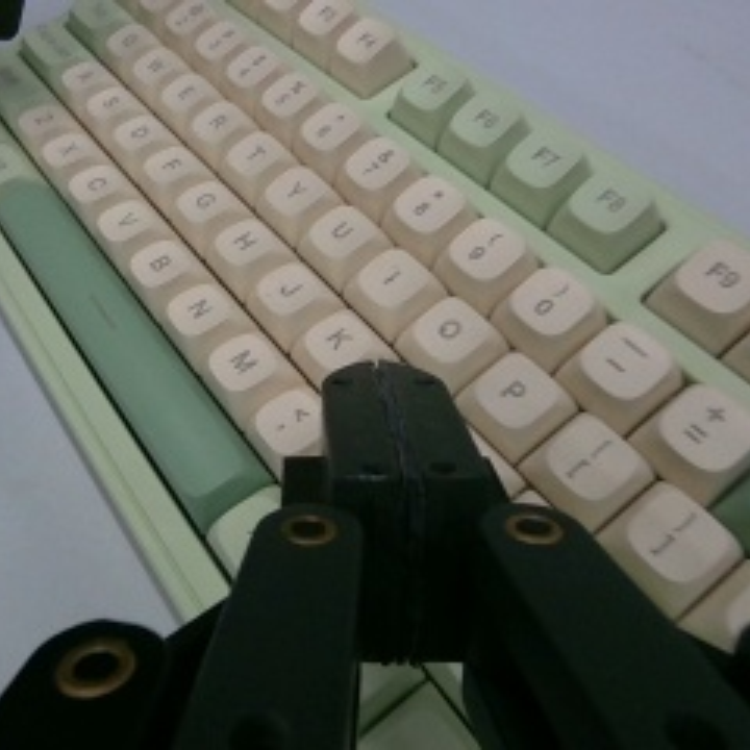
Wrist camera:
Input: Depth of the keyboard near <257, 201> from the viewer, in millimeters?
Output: around 177 mm
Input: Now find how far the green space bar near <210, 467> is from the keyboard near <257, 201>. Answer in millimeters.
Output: around 75 mm
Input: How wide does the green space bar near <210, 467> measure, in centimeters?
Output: around 1.8 cm
